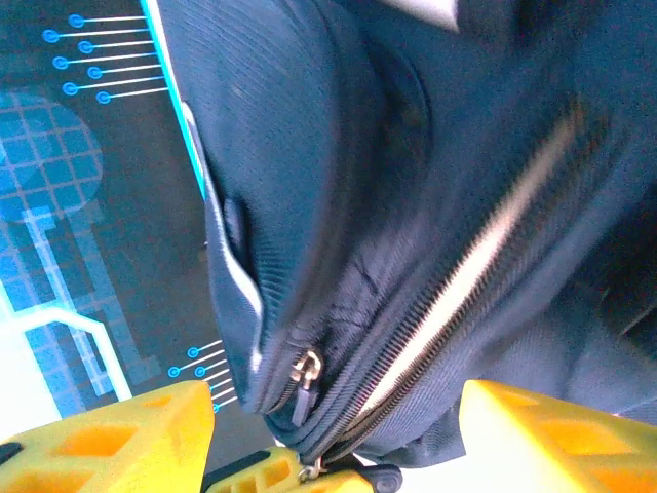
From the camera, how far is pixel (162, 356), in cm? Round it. About 66 centimeters.
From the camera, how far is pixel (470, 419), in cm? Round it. About 9 centimeters.
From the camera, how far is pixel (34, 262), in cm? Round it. About 57 centimeters.
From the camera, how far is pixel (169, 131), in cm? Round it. About 65 centimeters.
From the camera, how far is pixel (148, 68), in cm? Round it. About 63 centimeters.
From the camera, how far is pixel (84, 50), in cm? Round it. About 59 centimeters.
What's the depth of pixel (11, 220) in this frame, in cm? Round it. About 56 centimeters.
